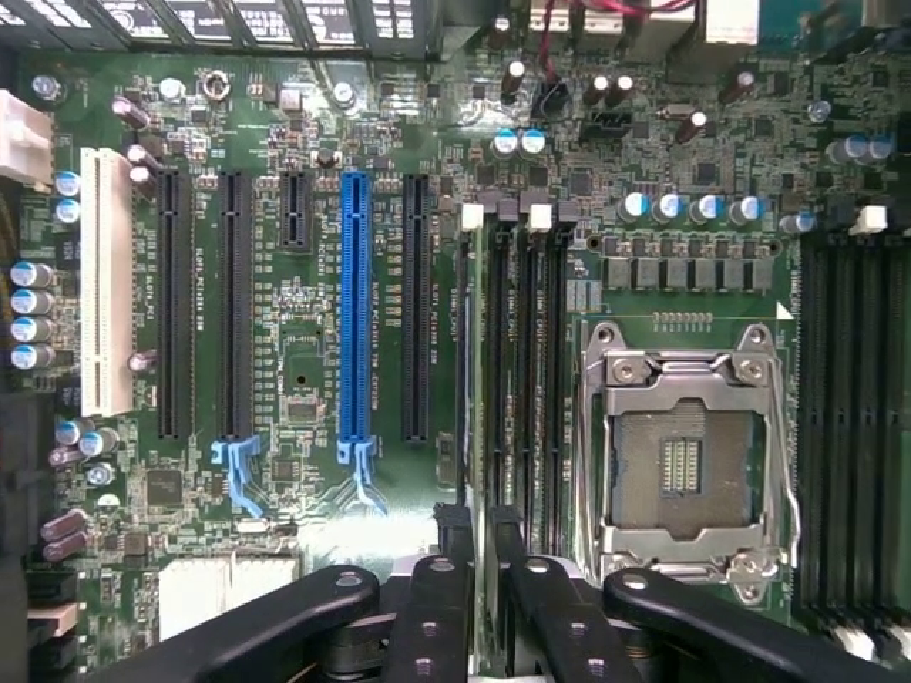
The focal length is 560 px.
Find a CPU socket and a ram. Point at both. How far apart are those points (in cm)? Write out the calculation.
CPU socket: pixel (683, 456), depth ≈ 19.9 cm
Ram: pixel (480, 356), depth ≈ 19.4 cm
Gap across the image ≈ 8.1 cm
Depth gap = 19.9 − 19.4 = 0.5 cm
Straight-line distance = √(gap across the image² + depth gap²) = √(8.1² + 0.5²) = 8.1 cm
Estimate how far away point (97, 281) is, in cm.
17.8
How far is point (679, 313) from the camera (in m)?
0.20
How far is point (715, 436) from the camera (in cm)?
19.9
